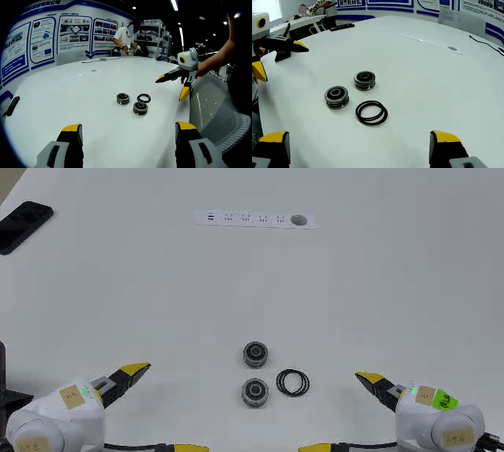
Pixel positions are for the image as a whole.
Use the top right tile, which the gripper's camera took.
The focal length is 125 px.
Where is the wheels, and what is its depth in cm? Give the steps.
Pixel: (337, 96)
Opposite edges: (325, 100), (348, 94)
Size in the image = √((348 − 325)² + (100 − 94)²) = 24 px
Actual size ≈ 3.9 cm
Distance from the camera = focal length × actual size / size in the image = 125 × 3.9 / 24 = 20.3 cm
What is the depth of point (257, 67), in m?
0.171
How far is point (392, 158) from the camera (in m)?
0.125
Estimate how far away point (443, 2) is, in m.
1.456
